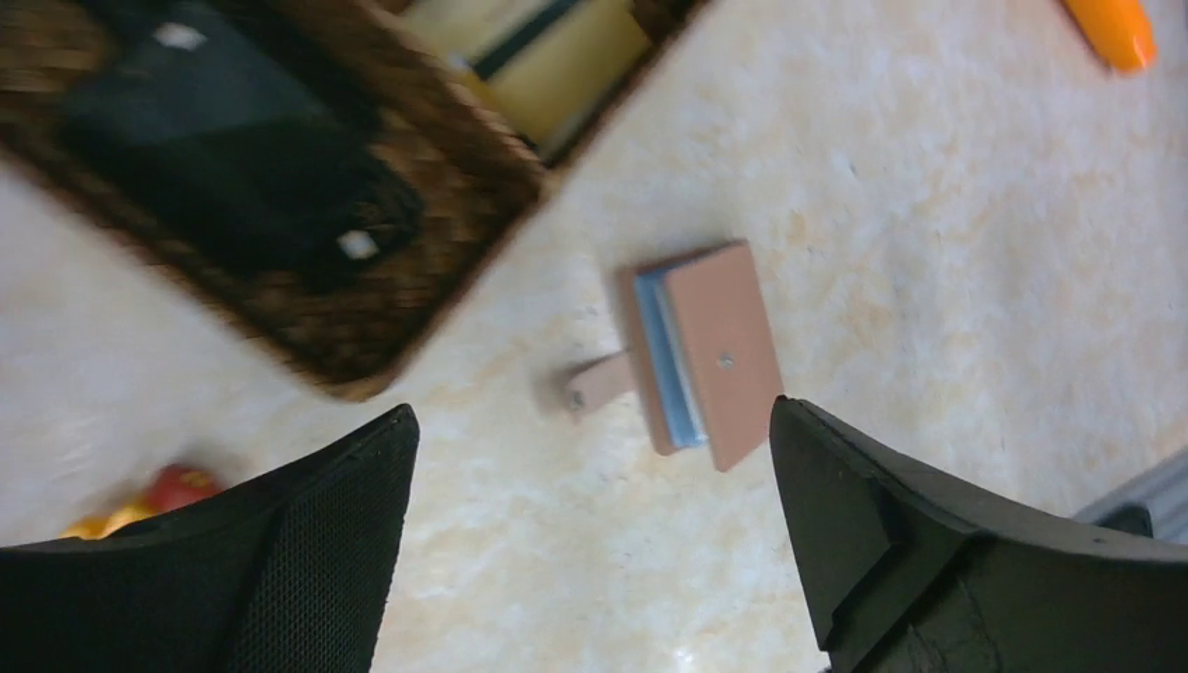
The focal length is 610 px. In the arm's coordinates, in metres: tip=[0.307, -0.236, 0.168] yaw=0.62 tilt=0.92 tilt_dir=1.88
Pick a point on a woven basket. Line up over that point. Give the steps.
Woven basket: at (343, 335)
Spot straight below the gripper: (483, 371)
Gap right in the image: about -0.063 m
Gap up in the image: about 0.018 m
Image right, in the arm's axes = (cos(yaw), sin(yaw)) = (cos(0.62), sin(0.62)) = (0.814, 0.581)
Image up, in the arm's axes = (-sin(yaw), cos(yaw)) = (-0.581, 0.814)
Move = gap right * image right + gap up * image up = -0.063 * (0.814, 0.581) + 0.018 * (-0.581, 0.814) = (-0.062, -0.022) m
New position = tip + move = (0.307, -0.236) + (-0.062, -0.022) = (0.245, -0.258) m
Distance to move = sqrt((-0.062)^2 + (-0.022)^2) = 0.066 m
Lined up to begin with (within 0.02 m)? 0.066 >= 0.02, so no
